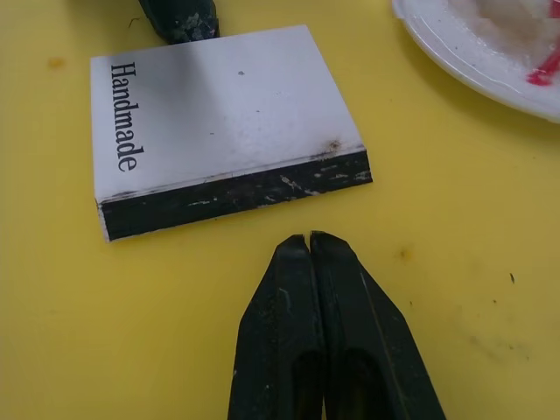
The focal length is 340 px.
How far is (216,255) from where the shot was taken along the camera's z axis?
0.100 metres

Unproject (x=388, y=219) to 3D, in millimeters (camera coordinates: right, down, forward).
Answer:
(35, 4, 106)

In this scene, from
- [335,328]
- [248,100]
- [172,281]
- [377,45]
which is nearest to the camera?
[335,328]

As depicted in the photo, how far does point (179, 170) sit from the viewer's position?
0.106 metres

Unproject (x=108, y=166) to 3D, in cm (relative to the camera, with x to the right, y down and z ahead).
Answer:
(-5.3, -1.3, 10.6)

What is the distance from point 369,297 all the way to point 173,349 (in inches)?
2.06

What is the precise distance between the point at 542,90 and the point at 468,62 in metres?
0.026

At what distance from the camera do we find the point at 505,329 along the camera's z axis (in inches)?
3.67

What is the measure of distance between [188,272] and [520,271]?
98mm

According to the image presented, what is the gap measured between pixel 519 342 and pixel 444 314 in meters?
0.021

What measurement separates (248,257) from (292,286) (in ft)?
0.103

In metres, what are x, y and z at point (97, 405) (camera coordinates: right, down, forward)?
(-0.044, 0.048, 0.082)

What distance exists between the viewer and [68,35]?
13.8 cm

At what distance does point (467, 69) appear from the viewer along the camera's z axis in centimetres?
12.2

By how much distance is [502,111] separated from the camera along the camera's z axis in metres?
0.127

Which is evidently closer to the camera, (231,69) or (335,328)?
(335,328)

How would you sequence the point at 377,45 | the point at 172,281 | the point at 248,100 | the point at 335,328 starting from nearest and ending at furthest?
the point at 335,328
the point at 172,281
the point at 248,100
the point at 377,45

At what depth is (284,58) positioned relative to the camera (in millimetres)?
131

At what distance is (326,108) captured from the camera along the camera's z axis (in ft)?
0.394

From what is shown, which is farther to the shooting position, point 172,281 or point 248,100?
point 248,100

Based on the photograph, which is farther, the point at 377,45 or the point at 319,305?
the point at 377,45

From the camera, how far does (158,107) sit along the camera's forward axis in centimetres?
11.7
